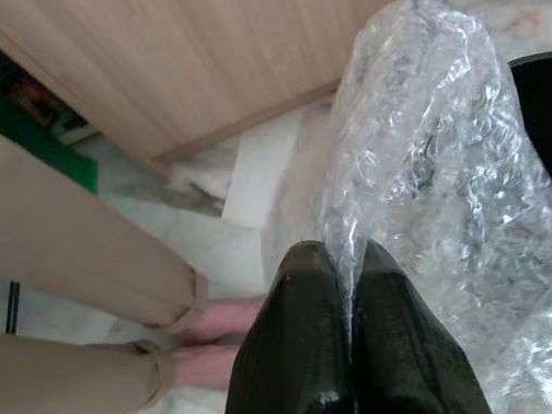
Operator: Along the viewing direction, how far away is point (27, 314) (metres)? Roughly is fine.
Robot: 0.92 m
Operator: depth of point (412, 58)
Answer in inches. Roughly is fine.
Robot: 4 in
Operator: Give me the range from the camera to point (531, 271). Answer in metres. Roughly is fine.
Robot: 0.11 m
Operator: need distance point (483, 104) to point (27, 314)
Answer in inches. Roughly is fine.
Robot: 40 in
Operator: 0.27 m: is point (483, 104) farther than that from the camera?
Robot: no
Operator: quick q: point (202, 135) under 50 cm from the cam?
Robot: no
